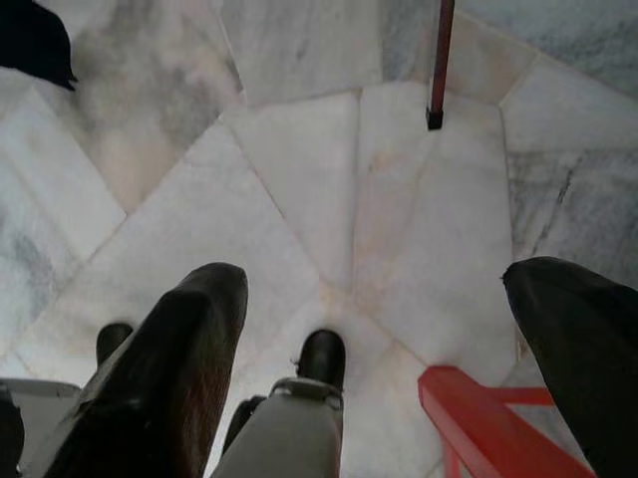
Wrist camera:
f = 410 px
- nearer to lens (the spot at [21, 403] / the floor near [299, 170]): spot at [21, 403]
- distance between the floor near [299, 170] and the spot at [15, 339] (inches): 22.6
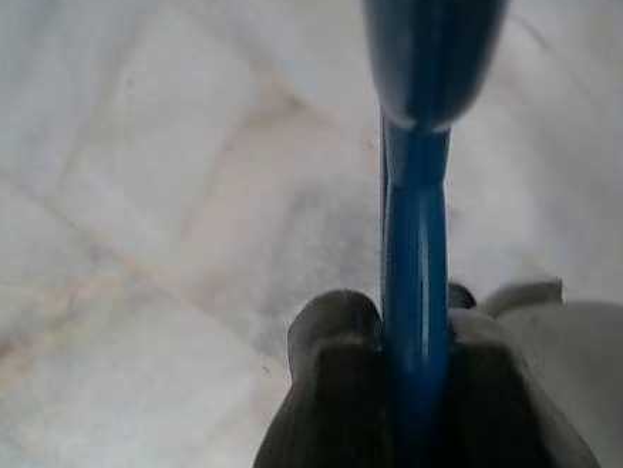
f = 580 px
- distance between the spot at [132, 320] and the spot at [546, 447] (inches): 24.9
